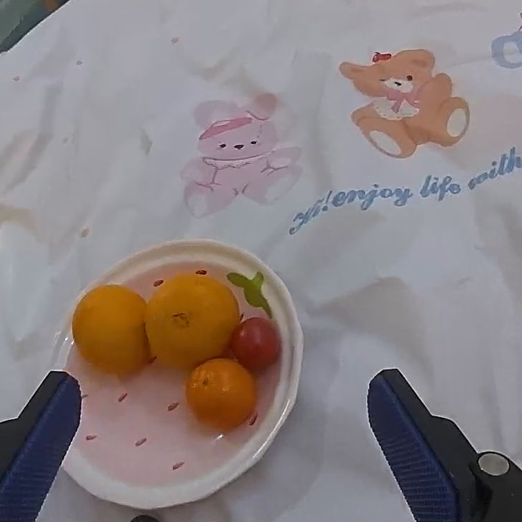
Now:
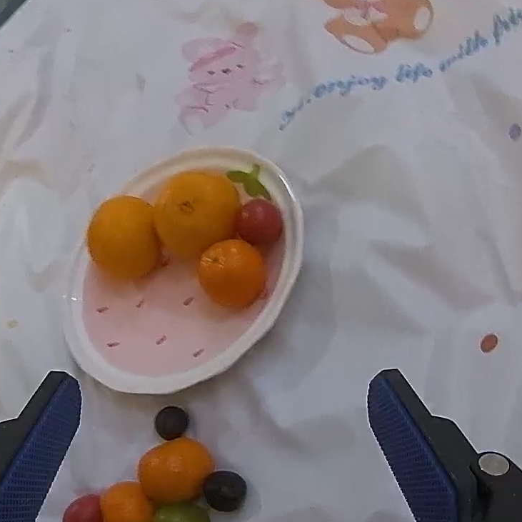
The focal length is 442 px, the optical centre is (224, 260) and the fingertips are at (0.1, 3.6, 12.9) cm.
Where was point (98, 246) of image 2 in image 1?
[83, 337]
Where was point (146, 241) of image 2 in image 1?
[134, 343]
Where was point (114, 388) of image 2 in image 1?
[88, 490]
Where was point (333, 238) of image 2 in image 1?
[332, 371]
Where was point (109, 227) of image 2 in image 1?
[97, 324]
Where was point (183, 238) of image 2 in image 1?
[174, 352]
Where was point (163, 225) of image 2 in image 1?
[154, 334]
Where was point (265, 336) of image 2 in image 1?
[248, 469]
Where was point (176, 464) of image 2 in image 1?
out of view
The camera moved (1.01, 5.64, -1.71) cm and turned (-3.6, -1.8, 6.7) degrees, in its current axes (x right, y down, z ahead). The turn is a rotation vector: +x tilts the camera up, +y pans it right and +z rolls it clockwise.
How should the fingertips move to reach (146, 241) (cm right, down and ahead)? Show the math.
Same point in image 1: (134, 343)
Lens distortion: small
With the camera's turn undone = (134, 343) rotated by (3.6, 1.8, -6.7) degrees = (158, 323)
Disparity in y = 323 - 241 = 82 px
Pixels from centre = 323 - 260 = 63 px
Depth = (focal length × move down - pixels from centre × move ahead) / disparity = (442 × 5.64 - 63 × (-1.71)) / 82 = (2492.88 - (-107.73)) / 82 = 2600.61 / 82 = 31.7 cm
Right of the camera = (x - centre x) × depth / focal length = (146 - 224) × 31.7 / 442 = -5.6 cm
Down from the camera = (y - centre y) × depth / focal length = (241 - 260) × 31.7 / 442 = -1.4 cm
From the fingertips = (right, down, depth) - fingertips = (-5.6, -1.4, 31.7) - (0.1, 3.6, 12.9) = (-5.7, -5.0, 18.8) cm
If I closed now, would that point be between the fingertips? no
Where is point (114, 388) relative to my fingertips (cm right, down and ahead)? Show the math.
Same point in image 1: (88, 490)
Lens distortion: too large to triangulate
Estimated depth ≈ 27.4 cm
Right of the camera ≈ -7.2 cm
Down from the camera ≈ 8.4 cm
From the fingertips = (right, down, depth) - fingertips = (-7.2, 8.4, 27.4) - (0.1, 3.6, 12.9) = (-7.3, 4.8, 14.5) cm
If I closed now, would that point be between the fingertips? no
